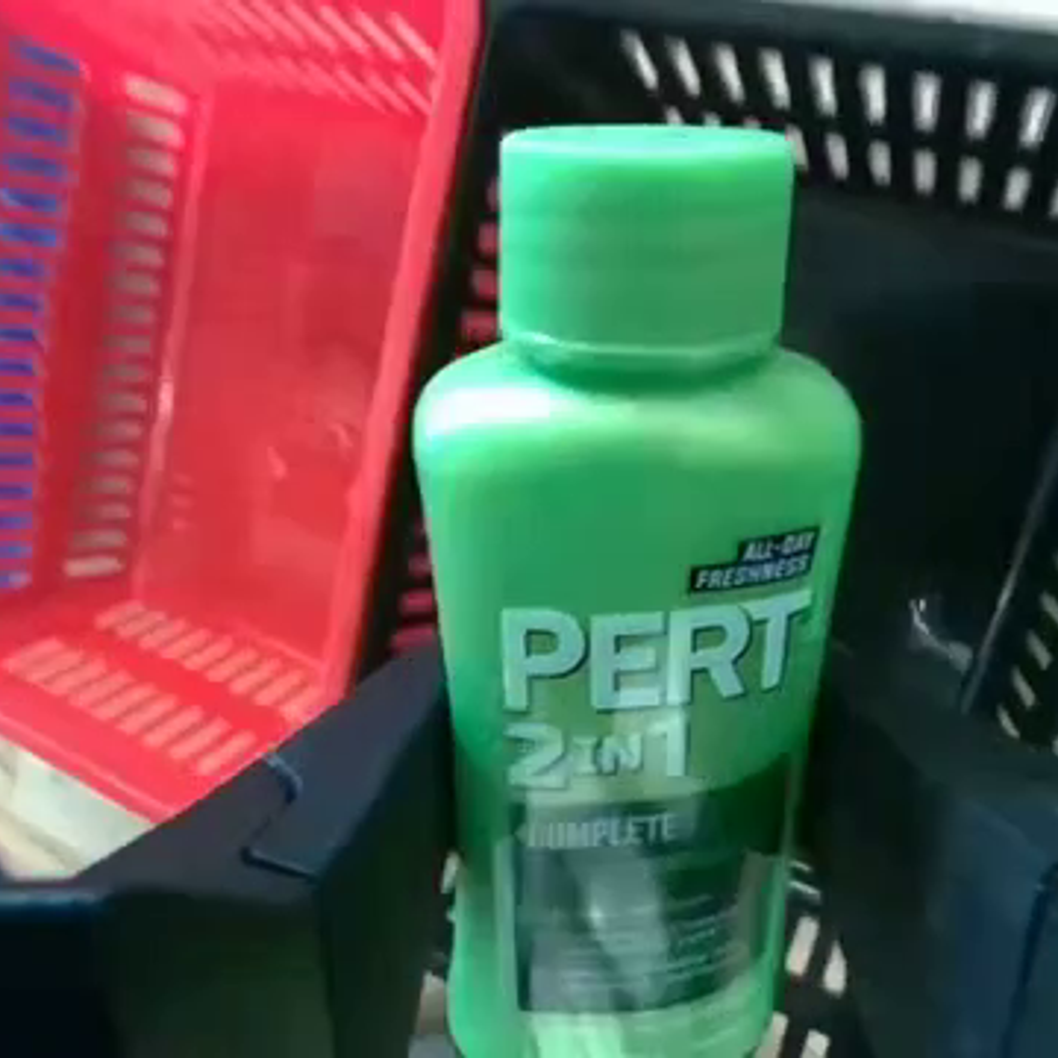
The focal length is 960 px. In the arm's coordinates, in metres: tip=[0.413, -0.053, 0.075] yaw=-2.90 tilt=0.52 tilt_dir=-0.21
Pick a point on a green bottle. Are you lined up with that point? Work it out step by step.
Green bottle: pixel (633, 559)
Where the gripper would land: (635, 688)
Error right in the picture: about 0.011 m
Error up in the picture: about 0.021 m
Picture right, in the arm's axes = (cos(yaw), sin(yaw)) = (cos(-2.90), sin(-2.90)) = (-0.971, -0.239)
Picture up, in the arm's axes = (-sin(yaw), cos(yaw)) = (0.239, -0.971)
Move = error right * picture right + error up * picture up = 0.011 * (-0.971, -0.239) + 0.021 * (0.239, -0.971) = (-0.006, -0.023) m
New position = tip + move = (0.413, -0.053) + (-0.006, -0.023) = (0.407, -0.076) m
Length of the move = sqrt((-0.006)^2 + (-0.023)^2) = 0.024 m
Lined up (within 0.02 m)? 0.024 >= 0.02, so no
